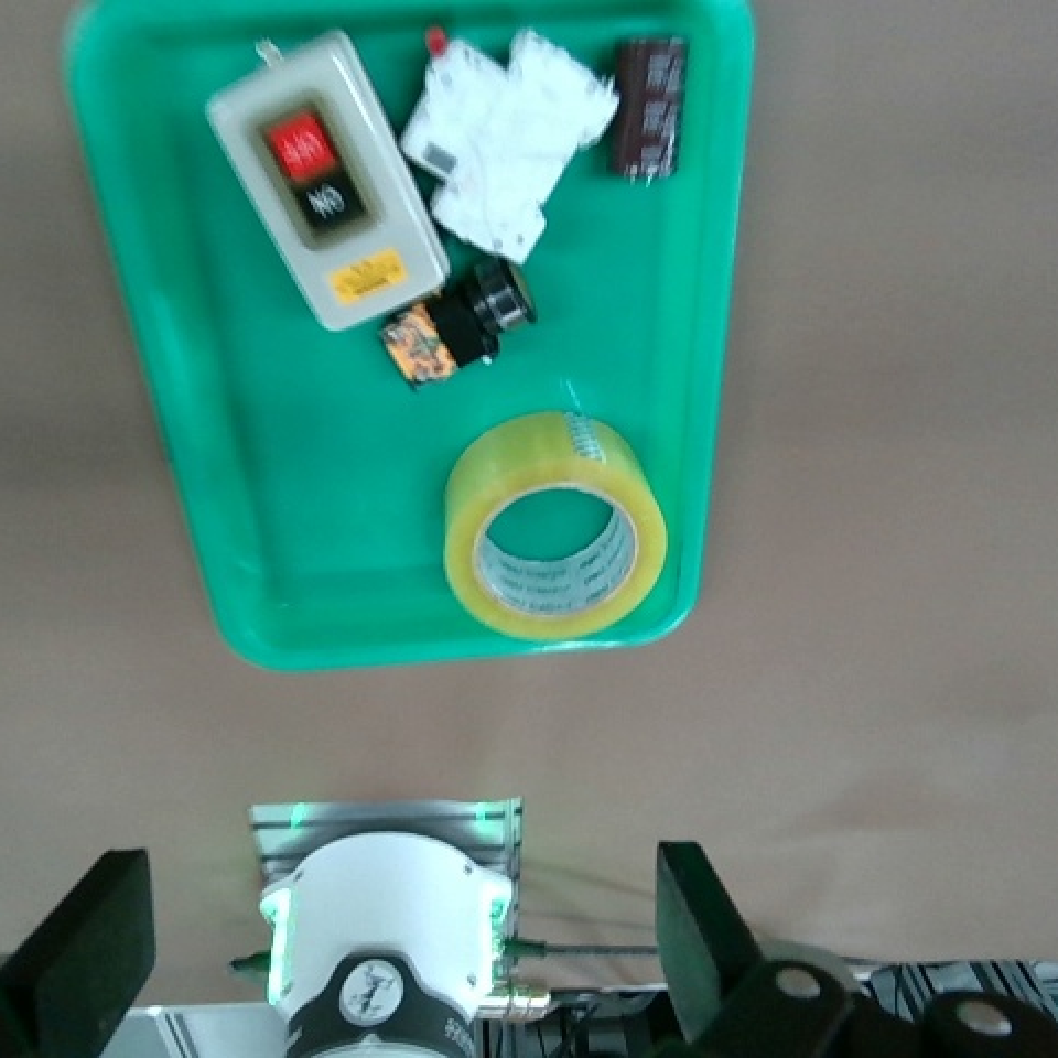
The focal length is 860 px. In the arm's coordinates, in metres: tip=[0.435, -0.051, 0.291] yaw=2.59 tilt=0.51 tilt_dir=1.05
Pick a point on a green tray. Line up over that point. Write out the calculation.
Green tray: pixel (311, 463)
Going straight down, the gripper lands at: (425, 343)
Gap right in the image ≈ -0.063 m
Gap up in the image ≈ -0.074 m
Image right, in the arm's axes = (cos(yaw), sin(yaw)) = (cos(2.59), sin(2.59)) = (-0.852, 0.524)
Image up, in the arm's axes = (-sin(yaw), cos(yaw)) = (-0.524, -0.852)
Move = gap right × image right + gap up × image up = -0.063 × (-0.852, 0.524) + (-0.074) × (-0.524, -0.852) = (0.092, 0.030) m
Goal = tip + move = (0.435, -0.051) + (0.092, 0.030) = (0.527, -0.021) m
Distance to move = √(0.092² + 0.030²) = 0.097 m
Lined up already (within 0.02 m)? 0.097 ≥ 0.02, so no
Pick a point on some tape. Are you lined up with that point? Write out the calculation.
Tape: pixel (571, 596)
Going straight down, the gripper lands at: (425, 343)
Gap right in the image ≈ 0.071 m
Gap up in the image ≈ -0.138 m
Image right, in the arm's axes = (cos(yaw), sin(yaw)) = (cos(2.59), sin(2.59)) = (-0.852, 0.524)
Image up, in the arm's axes = (-sin(yaw), cos(yaw)) = (-0.524, -0.852)
Move = gap right × image right + gap up × image up = 0.071 × (-0.852, 0.524) + (-0.138) × (-0.524, -0.852) = (0.012, 0.155) m
Goal = tip + move = (0.435, -0.051) + (0.012, 0.155) = (0.447, 0.104) m
Distance to move = √(0.012² + 0.155²) = 0.155 m
Lined up (within 0.02 m)? 0.155 ≥ 0.02, so no
